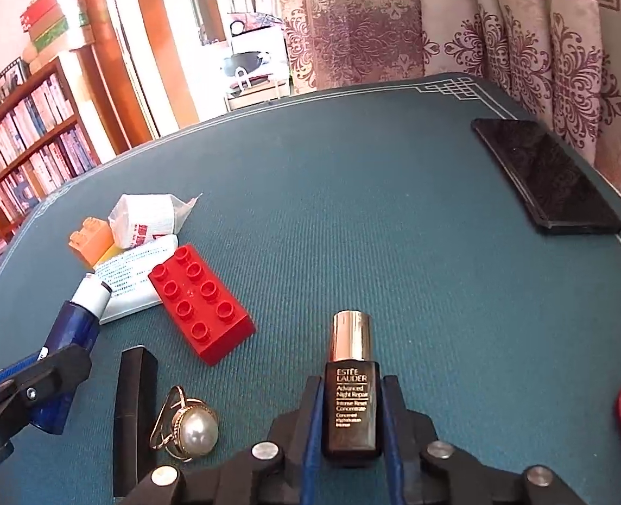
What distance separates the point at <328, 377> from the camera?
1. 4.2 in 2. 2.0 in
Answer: 1
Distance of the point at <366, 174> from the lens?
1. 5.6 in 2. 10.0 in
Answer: 2
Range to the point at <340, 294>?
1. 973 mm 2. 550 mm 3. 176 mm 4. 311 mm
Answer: 3
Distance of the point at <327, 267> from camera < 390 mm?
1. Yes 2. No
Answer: 1
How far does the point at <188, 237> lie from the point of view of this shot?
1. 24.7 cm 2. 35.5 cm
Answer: 1
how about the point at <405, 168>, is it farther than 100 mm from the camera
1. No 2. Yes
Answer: 2
